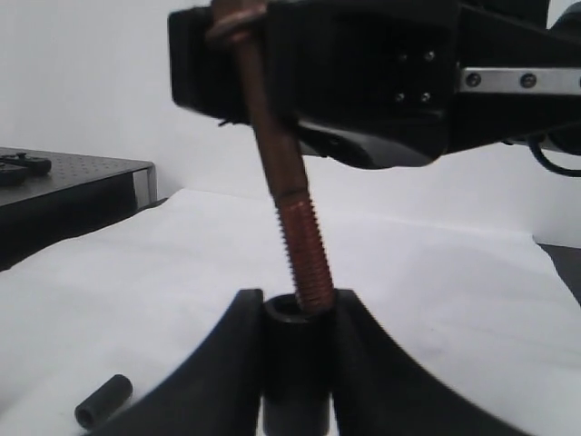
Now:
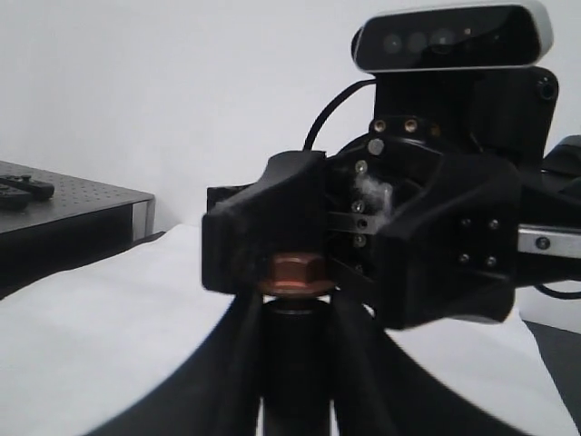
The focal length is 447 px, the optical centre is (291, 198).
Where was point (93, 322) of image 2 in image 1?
[101, 280]
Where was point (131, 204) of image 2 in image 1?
[130, 173]
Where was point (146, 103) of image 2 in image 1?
[133, 69]
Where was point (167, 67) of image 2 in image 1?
[149, 29]
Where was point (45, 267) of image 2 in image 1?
[51, 238]
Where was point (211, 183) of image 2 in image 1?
[208, 143]
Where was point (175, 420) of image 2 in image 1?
on the gripper
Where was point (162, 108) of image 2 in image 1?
[150, 72]
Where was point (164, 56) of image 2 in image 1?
[145, 17]
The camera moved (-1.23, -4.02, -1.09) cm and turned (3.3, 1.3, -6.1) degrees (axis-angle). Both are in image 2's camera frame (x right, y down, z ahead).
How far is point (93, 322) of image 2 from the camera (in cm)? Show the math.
In image 1: (101, 280)
Lens distortion: small
Corrected for the turn = (101, 280) rotated by (-3.3, -1.3, 6.1) degrees = (78, 286)
Parallax in y = 286 - 322 = -36 px
Pixels from centre = 286 - 198 = 88 px
Depth = (focal length * move down - pixels from centre * move ahead) / parallax = (447 * (-4.02) - 88 * (-1.09)) / (-36) = (-1796.94 - (-95.92)) / (-36) = -1701.02 / (-36) = 47.3 cm
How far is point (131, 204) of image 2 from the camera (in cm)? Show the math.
In image 1: (130, 173)
Lens distortion: small
Corrected for the turn = (130, 173) rotated by (-3.3, -1.3, 6.1) degrees = (121, 181)
Parallax in y = 181 - 204 = -23 px
Pixels from centre = 181 - 198 = -17 px
Depth = (focal length * move down - pixels from centre * move ahead) / parallax = (447 * (-4.02) - (-17) * (-1.09)) / (-23) = (-1796.94 - 18.53) / (-23) = -1815.47 / (-23) = 78.9 cm
